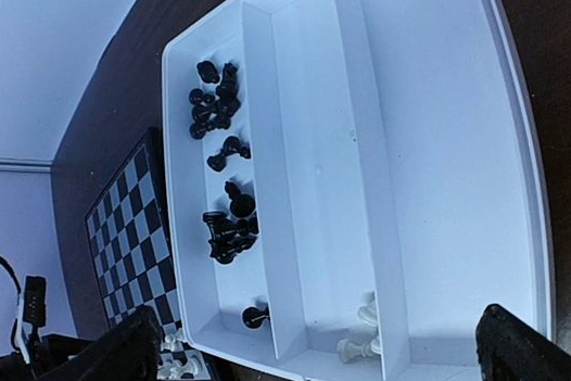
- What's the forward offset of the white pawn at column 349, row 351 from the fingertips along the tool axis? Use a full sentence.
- Only counting the approach direction, the white pawn at column 349, row 351 is forward of the fingertip plane by 2.8 in.
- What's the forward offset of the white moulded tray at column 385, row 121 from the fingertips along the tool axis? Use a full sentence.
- Only counting the approach direction, the white moulded tray at column 385, row 121 is forward of the fingertip plane by 5.4 in.
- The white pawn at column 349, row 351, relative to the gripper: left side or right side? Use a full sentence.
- In the photo, the white pawn at column 349, row 351 is found to the right of the gripper.
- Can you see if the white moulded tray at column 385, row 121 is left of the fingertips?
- no
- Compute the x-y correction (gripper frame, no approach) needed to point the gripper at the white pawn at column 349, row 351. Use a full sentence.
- In the gripper frame, pointing the fingers straight at the white pawn at column 349, row 351 calls for a shift of 0.8 in right and 4.6 in down.
